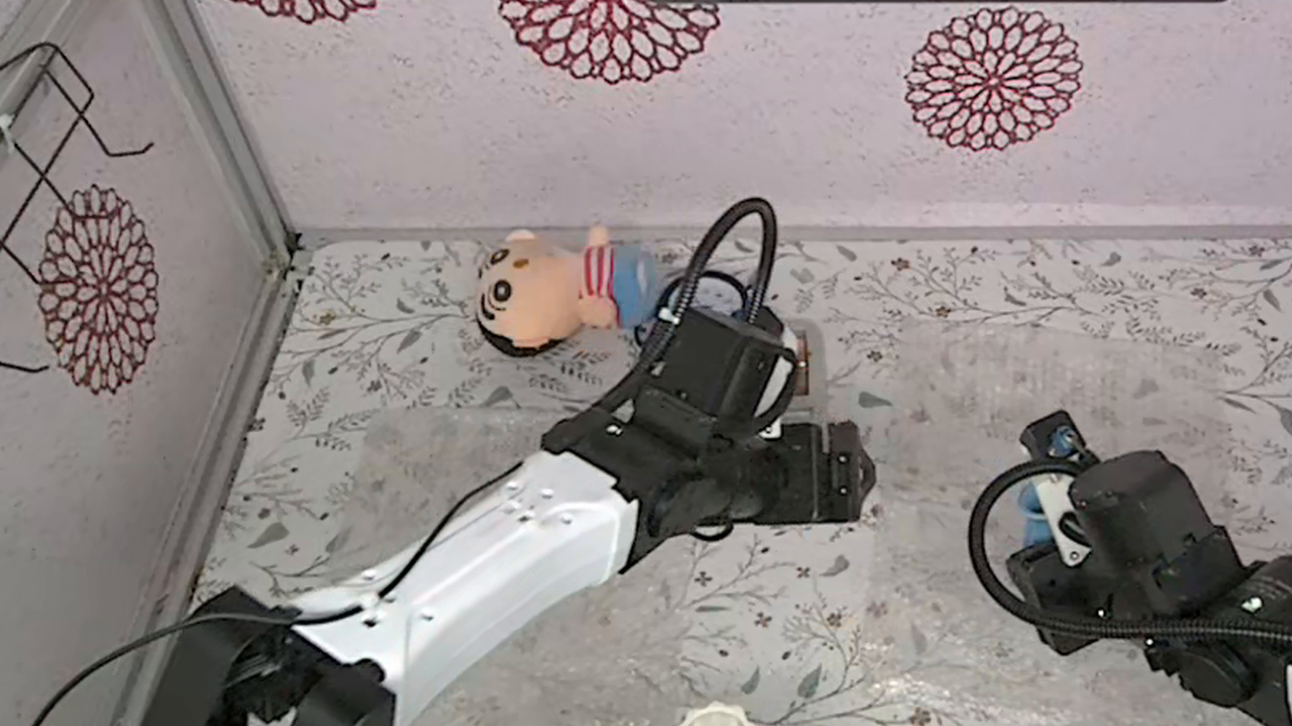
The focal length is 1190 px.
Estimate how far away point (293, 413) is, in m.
1.096
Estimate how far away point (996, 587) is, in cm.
68.9
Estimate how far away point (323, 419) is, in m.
1.097
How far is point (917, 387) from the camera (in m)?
1.112
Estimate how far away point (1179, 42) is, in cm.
111.4
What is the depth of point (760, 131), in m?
1.188
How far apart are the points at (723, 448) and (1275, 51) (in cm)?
72.2
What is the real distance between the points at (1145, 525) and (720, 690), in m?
0.412
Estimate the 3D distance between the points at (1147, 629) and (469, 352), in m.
0.714
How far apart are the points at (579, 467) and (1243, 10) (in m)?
0.797
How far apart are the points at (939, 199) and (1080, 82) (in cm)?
19.3
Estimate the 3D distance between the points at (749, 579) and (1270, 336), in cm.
56.9
